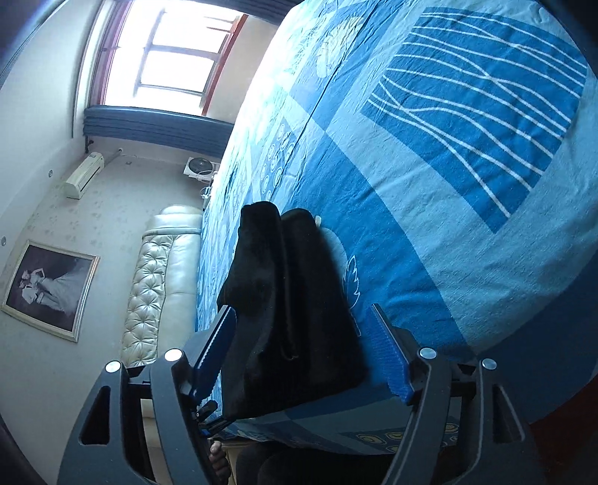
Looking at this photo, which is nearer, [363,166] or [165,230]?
[363,166]

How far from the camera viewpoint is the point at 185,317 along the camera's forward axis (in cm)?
132.2

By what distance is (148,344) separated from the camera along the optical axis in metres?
1.121

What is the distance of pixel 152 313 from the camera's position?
1.276 m

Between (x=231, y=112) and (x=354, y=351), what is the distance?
10.843 ft

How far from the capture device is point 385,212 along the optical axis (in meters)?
0.142

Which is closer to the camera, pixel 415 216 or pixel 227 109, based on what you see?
pixel 415 216

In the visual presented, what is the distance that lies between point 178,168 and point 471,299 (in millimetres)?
3460

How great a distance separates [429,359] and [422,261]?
5.8 cm

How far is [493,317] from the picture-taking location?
0.072m

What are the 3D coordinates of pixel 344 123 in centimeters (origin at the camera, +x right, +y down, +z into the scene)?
(4.1, -12.4, 19.7)

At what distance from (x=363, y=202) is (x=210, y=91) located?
3.232 metres

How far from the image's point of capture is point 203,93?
237.2cm

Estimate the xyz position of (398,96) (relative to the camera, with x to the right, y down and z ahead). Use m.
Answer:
(0.073, -0.118, 0.134)

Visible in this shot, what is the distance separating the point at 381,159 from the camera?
0.151 meters

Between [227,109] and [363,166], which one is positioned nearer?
[363,166]

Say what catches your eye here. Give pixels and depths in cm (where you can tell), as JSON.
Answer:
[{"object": "padded headboard", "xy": [164, 283], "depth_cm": 145.1}, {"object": "pants", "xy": [283, 298]}, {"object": "window", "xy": [168, 60]}]

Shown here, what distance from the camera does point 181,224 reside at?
1815 mm
